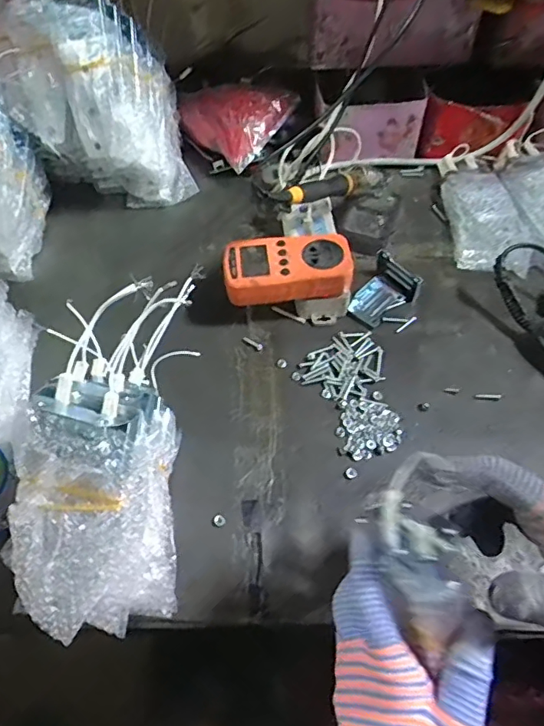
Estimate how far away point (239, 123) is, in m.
0.691
